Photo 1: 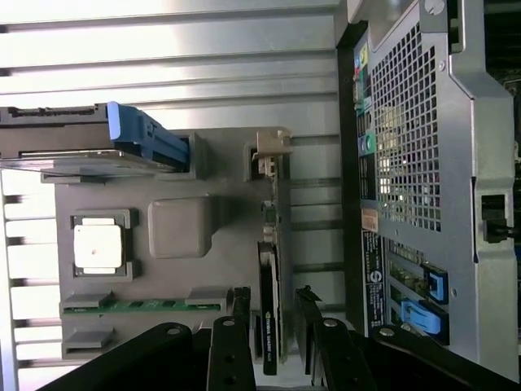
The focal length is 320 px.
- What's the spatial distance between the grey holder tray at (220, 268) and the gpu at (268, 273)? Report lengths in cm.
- 9.0 centimetres
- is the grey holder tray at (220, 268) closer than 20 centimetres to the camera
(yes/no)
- no
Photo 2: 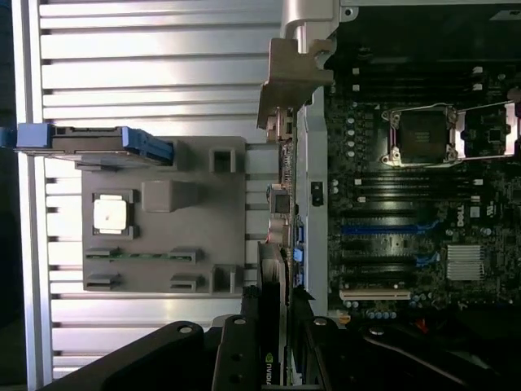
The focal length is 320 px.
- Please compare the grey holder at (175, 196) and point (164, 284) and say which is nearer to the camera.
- the grey holder at (175, 196)
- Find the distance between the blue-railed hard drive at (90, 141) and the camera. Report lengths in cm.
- 27.4 centimetres
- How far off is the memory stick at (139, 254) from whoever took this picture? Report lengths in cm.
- 41.9 centimetres
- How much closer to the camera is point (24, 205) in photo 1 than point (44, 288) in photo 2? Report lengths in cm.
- 13.5 centimetres
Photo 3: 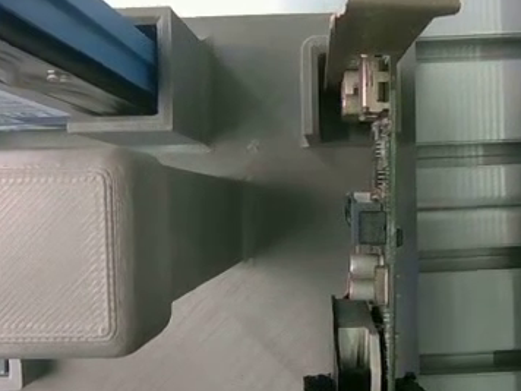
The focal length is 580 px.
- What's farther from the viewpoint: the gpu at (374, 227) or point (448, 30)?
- point (448, 30)
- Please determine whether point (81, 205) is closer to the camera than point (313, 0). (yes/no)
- yes
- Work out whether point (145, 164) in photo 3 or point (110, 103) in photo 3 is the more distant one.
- point (110, 103) in photo 3
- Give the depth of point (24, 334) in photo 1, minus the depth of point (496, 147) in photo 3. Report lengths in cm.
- 9.8 centimetres
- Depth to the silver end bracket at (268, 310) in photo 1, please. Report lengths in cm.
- 22.2 centimetres
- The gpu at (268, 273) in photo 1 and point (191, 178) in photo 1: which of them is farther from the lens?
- point (191, 178) in photo 1
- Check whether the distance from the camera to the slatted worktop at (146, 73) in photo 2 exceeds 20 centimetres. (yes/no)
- yes
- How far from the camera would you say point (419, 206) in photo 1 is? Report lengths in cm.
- 17.8 centimetres
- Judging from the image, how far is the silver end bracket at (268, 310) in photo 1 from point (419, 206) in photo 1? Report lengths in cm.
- 11.9 centimetres
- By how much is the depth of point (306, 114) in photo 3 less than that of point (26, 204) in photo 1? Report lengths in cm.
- 12.7 centimetres
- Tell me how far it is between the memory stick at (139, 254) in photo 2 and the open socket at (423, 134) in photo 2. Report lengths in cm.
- 39.4 centimetres
